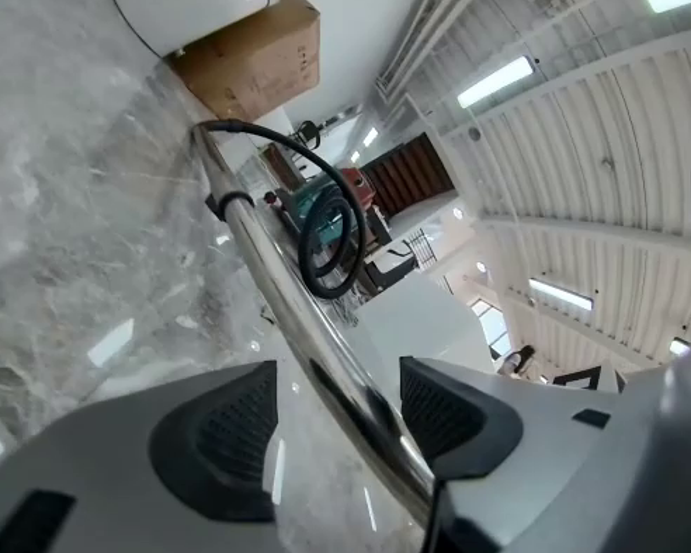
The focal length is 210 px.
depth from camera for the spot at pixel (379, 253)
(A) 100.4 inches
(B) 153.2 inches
B
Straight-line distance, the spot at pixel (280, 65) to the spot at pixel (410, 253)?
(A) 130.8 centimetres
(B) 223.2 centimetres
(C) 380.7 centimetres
C
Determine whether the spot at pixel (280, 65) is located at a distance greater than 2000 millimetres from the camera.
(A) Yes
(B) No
B
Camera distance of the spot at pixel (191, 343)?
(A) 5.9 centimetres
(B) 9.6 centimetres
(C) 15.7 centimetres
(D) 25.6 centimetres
C
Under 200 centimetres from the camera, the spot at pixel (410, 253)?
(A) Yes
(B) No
B
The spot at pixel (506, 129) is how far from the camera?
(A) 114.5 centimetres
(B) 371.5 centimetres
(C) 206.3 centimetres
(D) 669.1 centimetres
C
